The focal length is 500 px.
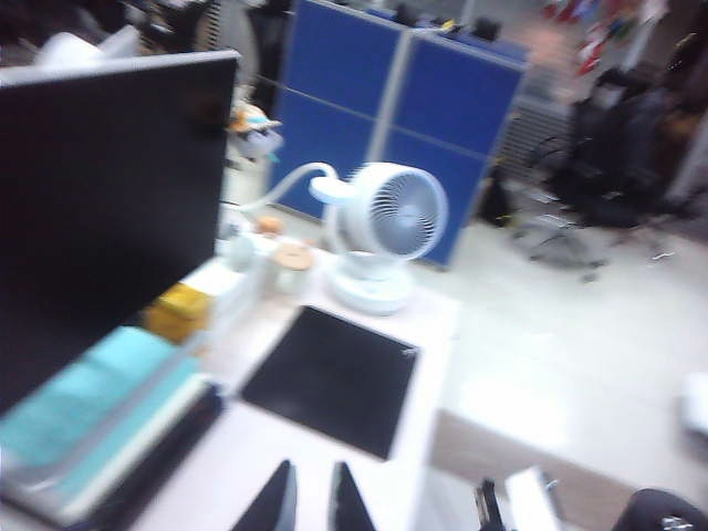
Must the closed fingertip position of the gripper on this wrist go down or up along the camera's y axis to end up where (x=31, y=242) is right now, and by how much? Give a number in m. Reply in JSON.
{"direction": "up", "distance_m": 0.059}

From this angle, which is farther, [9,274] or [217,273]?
[217,273]

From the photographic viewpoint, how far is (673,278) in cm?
381.0

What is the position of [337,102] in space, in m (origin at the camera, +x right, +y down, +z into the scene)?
(-0.136, -0.877, 2.679)

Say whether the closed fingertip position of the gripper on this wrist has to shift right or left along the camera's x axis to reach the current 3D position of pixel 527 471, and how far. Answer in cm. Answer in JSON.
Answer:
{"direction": "right", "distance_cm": 12.3}

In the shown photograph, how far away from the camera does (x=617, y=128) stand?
10.843 ft

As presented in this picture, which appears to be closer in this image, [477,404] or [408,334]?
[408,334]

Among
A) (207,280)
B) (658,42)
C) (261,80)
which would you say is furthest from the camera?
(658,42)

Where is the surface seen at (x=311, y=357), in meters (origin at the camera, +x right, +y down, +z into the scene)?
(-0.098, 0.172, 0.944)

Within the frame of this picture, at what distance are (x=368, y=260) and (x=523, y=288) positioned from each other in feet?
7.169

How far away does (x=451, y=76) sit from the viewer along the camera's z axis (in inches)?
98.76

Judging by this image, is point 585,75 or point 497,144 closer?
point 497,144

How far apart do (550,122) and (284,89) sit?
100.64 inches

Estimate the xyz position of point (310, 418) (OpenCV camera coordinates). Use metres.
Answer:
(-0.087, 0.248, 0.819)

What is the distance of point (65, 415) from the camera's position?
604 millimetres

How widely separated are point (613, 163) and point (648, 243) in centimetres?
138.5

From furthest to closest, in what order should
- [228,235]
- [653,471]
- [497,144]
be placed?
1. [497,144]
2. [653,471]
3. [228,235]

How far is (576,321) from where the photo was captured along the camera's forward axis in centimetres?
286.4

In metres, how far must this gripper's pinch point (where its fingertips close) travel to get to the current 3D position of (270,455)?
0.705

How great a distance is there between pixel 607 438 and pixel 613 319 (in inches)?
43.92

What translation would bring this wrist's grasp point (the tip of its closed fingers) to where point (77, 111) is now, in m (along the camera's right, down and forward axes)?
(-0.242, -0.175, 0.349)

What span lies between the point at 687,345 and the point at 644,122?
1434 mm

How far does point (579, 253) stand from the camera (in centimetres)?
371.4

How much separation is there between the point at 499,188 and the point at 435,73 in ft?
4.934

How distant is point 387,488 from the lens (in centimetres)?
74.5

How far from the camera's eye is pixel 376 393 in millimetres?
906

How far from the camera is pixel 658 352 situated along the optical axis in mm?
2792
